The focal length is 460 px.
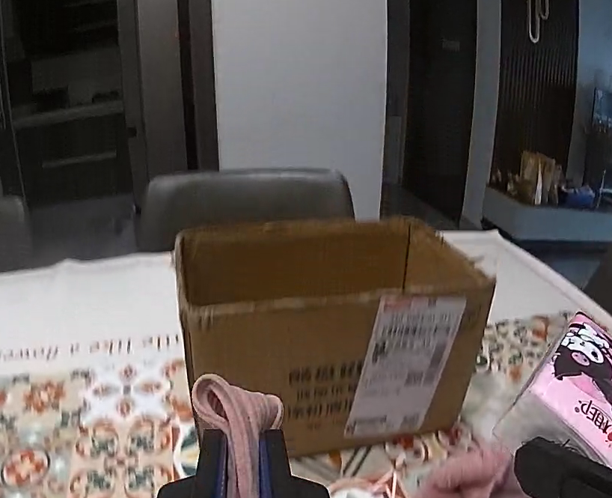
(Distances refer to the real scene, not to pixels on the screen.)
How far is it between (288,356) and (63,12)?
3.55 m

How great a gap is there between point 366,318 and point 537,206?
237.9cm

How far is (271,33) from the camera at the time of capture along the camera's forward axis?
1362mm

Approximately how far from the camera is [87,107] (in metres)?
2.92

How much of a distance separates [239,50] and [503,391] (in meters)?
1.27

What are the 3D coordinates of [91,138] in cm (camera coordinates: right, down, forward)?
(-149.7, -84.2, 299.7)

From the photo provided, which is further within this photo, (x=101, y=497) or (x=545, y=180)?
(x=545, y=180)

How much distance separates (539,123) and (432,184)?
1.03 metres

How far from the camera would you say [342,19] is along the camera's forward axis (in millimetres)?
1395

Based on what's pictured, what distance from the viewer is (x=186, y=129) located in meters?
1.51

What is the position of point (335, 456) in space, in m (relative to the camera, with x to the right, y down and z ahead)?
(0.028, 0.169, 0.352)

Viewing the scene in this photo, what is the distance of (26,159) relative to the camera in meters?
2.90

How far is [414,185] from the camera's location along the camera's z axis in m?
3.68

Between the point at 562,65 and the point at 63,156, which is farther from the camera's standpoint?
the point at 63,156

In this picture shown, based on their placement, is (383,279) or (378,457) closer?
(378,457)

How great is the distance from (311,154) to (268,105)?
0.23m

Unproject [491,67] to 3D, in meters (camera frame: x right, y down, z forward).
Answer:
(1.133, -1.120, 2.470)

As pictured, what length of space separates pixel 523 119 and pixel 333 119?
164.6 cm

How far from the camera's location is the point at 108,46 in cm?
299.3

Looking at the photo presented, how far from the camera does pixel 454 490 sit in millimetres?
299

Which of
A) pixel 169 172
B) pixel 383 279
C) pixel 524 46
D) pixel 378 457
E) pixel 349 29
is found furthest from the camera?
pixel 524 46

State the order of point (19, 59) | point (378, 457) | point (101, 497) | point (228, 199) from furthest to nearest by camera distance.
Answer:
point (19, 59)
point (228, 199)
point (378, 457)
point (101, 497)

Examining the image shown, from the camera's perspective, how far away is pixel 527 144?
8.533 ft
